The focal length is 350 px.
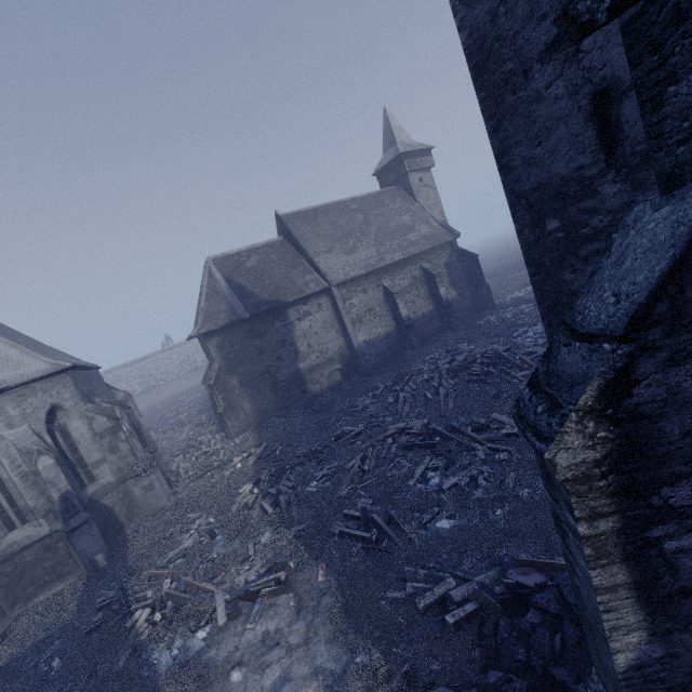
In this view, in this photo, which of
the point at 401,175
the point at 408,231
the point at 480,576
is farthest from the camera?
the point at 401,175

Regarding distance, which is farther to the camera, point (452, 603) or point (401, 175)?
point (401, 175)

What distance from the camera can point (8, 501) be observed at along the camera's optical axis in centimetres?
1228

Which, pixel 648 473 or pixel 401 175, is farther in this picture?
pixel 401 175

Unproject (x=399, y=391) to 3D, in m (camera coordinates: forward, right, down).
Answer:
(17.33, 2.68, 2.30)

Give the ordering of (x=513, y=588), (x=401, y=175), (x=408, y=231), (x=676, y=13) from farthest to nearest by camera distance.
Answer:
(x=401, y=175), (x=408, y=231), (x=513, y=588), (x=676, y=13)

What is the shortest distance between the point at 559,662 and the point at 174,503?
15.5m

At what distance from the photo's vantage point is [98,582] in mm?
11617

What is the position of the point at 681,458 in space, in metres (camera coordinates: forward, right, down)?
(2.04, 1.98, 0.67)

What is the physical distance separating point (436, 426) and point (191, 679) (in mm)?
9512

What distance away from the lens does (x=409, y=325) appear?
2539cm

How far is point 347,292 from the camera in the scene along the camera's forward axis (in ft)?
79.8

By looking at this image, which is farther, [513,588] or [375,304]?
[375,304]

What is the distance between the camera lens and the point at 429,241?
92.8 ft

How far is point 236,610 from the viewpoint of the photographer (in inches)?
333

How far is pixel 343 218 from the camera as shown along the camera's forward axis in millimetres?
27609

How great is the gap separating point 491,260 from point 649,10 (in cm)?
8624

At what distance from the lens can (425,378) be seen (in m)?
17.8

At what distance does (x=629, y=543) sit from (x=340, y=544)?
27.8 feet

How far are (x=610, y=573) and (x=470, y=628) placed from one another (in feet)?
15.8

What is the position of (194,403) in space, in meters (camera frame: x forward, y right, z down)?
(44.72, -19.63, 7.48)

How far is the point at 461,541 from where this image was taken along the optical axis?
7629 millimetres

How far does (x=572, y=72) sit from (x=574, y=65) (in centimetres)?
7
